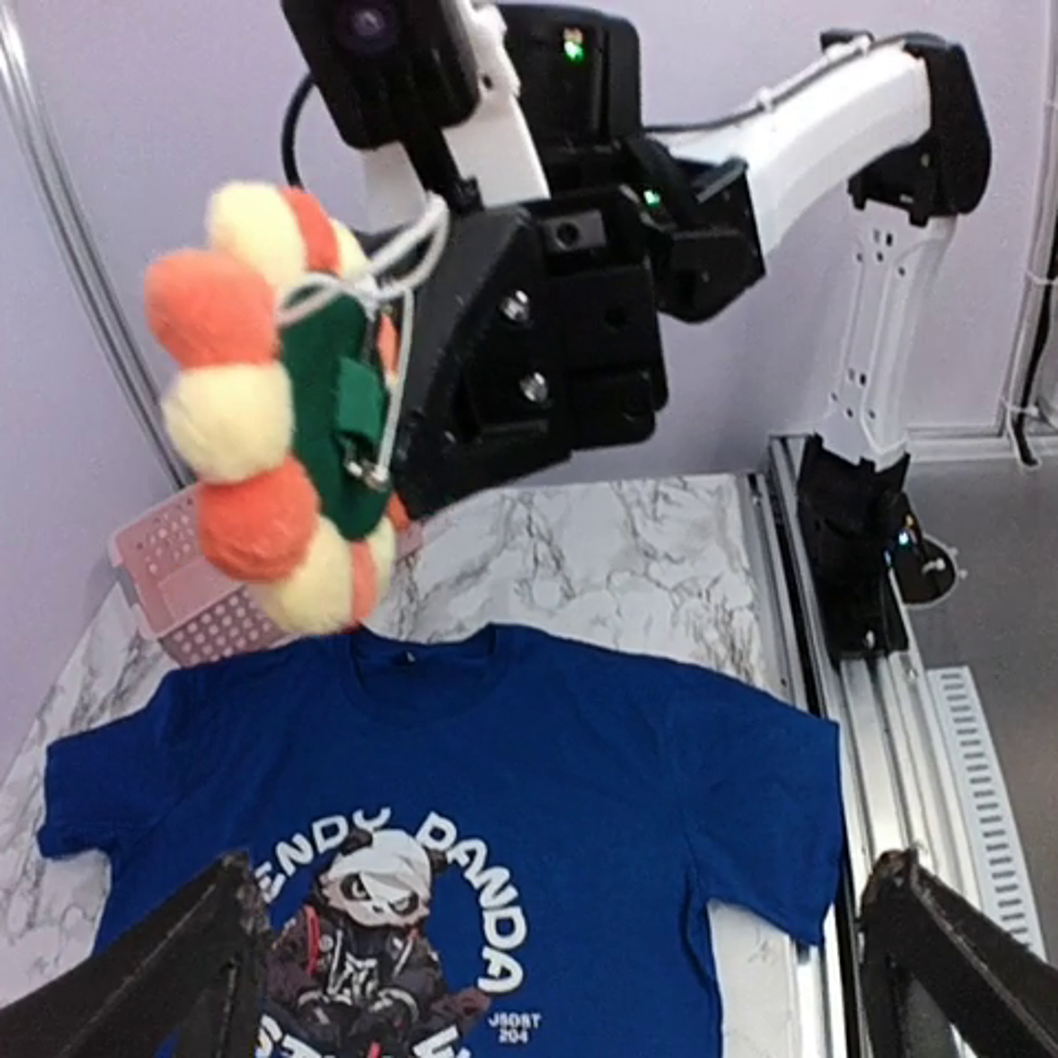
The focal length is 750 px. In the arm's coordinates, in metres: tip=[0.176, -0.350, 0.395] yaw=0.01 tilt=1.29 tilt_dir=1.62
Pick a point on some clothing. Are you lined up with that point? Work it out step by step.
Clothing: pixel (494, 825)
Where the gripper would land if lowered straight down: below the image
Offset right in the image: about -0.101 m
Offset up in the image: about 0.200 m
Image right, in the arm's axes = (cos(yaw), sin(yaw)) = (cos(0.01), sin(0.01)) = (1.000, 0.010)
Image up, in the arm's axes = (-sin(yaw), cos(yaw)) = (-0.010, 1.000)
Move = offset right * image right + offset up * image up = -0.101 * (1.000, 0.010) + 0.200 * (-0.010, 1.000) = (-0.103, 0.199) m
New position = tip + move = (0.176, -0.350) + (-0.103, 0.199) = (0.073, -0.151) m
Distance to move = sqrt((-0.103)^2 + 0.199^2) = 0.224 m
Lined up (within 0.02 m)? 0.224 >= 0.02, so no
